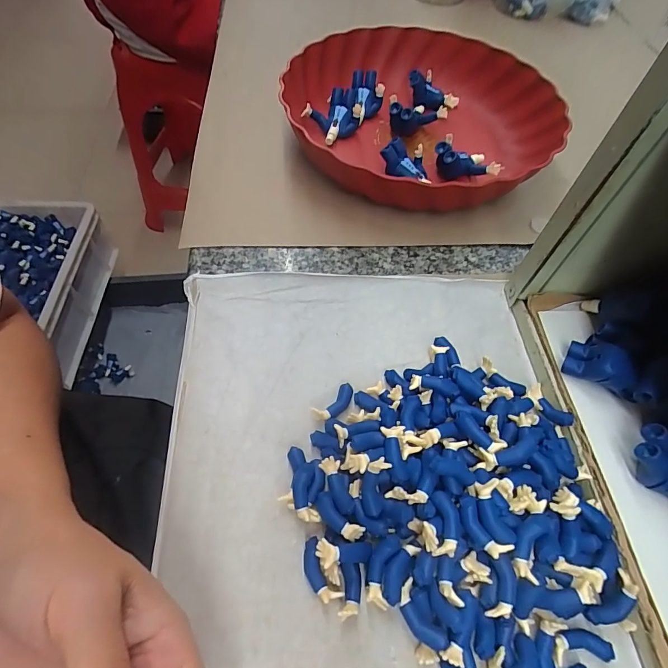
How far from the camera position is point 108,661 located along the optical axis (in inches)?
4.91

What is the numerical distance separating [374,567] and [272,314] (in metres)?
0.167

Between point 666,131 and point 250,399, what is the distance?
0.248 m

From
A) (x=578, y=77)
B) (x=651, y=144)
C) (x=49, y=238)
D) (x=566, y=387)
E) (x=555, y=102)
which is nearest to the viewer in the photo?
(x=651, y=144)

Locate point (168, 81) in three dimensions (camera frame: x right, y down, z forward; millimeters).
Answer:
(-379, -577, 912)

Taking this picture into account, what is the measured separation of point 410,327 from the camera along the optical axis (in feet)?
0.905

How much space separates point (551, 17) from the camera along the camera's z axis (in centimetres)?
54.8

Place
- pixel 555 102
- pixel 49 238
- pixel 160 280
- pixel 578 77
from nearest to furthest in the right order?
pixel 555 102, pixel 578 77, pixel 49 238, pixel 160 280

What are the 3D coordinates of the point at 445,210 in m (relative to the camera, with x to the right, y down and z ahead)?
(0.090, -0.100, 0.323)

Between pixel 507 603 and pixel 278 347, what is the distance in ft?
0.596

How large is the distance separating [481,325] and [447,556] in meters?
0.153

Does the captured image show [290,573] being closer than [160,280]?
Yes

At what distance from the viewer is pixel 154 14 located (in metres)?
0.760

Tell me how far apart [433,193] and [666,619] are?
26.7 centimetres

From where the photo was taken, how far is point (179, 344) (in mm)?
1009

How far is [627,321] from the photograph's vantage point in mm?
240

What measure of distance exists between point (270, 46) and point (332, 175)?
0.815m

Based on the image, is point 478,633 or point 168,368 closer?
point 478,633

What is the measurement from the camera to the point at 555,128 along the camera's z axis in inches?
13.49

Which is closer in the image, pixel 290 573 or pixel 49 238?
pixel 290 573

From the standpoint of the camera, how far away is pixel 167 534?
0.205 metres

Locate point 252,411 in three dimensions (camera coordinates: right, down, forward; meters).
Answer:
(-0.050, 0.047, 0.242)

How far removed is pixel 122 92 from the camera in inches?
39.70
